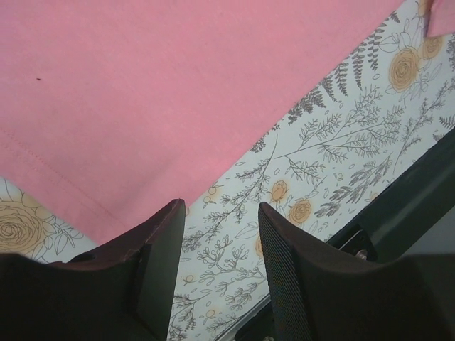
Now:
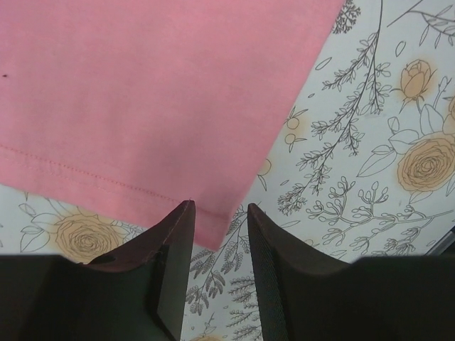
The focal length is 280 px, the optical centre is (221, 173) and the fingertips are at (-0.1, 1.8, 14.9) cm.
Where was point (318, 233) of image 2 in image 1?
[199, 272]
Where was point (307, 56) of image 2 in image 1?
[234, 156]
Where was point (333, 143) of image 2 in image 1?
[229, 211]
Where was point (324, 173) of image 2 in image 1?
[217, 229]
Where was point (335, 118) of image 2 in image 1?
[235, 197]
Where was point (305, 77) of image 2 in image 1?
[229, 167]
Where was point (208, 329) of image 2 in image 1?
out of view
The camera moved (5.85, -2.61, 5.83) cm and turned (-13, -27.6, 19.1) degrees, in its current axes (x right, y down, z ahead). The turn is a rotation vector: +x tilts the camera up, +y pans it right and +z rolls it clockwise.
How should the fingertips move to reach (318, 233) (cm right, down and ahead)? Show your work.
Match in image 1: (199, 272)
Lens distortion: small
Without the rotation = (199, 272) rotated by (13, 27.6, -19.1) degrees = (362, 190)
Shift in x = 362 - 318 = 44 px
Pixels from centre = 362 - 221 = 141 px
Depth = (focal length · move right - pixels from centre · move ahead) / shift = (280 · 5.85 - 141 · 5.83) / 44 = (1638 - 822.03) / 44 = 815.97 / 44 = 18.5 cm
Right of the camera = (x - centre x) · depth / focal length = (318 - 221) · 18.5 / 280 = 6.4 cm
Down from the camera = (y - centre y) · depth / focal length = (233 - 173) · 18.5 / 280 = 4.0 cm
Offset = (right, down, depth) - fingertips = (6.4, 4.0, 18.5) - (-0.1, 1.8, 14.9) = (6.5, 2.2, 3.6) cm
Between the fingers? no
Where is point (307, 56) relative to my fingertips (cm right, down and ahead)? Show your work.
Match in image 1: (234, 156)
Lens distortion: small
Without the rotation = (234, 156) rotated by (13, 27.6, -19.1) degrees = (366, 53)
Shift in x = 366 - 307 = 59 px
Pixels from centre = 366 - 221 = 145 px
Depth = (focal length · move right - pixels from centre · move ahead) / shift = (280 · 5.85 - 145 · 5.83) / 59 = (1638 - 845.35) / 59 = 792.65 / 59 = 13.4 cm
Right of the camera = (x - centre x) · depth / focal length = (307 - 221) · 13.4 / 280 = 4.1 cm
Down from the camera = (y - centre y) · depth / focal length = (56 - 173) · 13.4 / 280 = -5.6 cm
Offset = (right, down, depth) - fingertips = (4.1, -5.6, 13.4) - (-0.1, 1.8, 14.9) = (4.2, -7.4, -1.5) cm
Between the fingers? no
